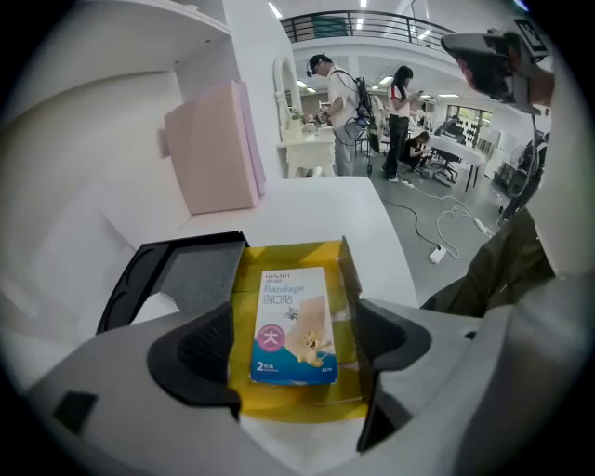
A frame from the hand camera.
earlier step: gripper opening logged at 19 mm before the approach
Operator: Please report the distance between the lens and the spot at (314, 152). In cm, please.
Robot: 102.8 centimetres.
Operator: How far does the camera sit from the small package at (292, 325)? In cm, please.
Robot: 13.9 centimetres.
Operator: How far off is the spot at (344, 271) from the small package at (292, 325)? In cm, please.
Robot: 9.8 centimetres.
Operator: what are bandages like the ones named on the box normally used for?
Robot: they're used to cover and protect small cuts and scrapes.
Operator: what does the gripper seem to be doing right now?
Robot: it seems to be picking up or placing a small box at the yellow open container.
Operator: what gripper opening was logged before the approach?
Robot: 19 mm
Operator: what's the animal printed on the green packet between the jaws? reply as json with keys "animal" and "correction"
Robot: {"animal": "a yellowish cartoon animal", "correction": "the packet is white and blue, not green"}
